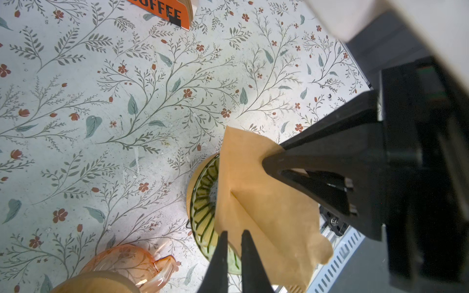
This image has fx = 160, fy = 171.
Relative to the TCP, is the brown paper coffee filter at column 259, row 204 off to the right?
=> yes
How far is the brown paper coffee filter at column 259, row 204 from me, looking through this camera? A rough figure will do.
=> around 134 mm
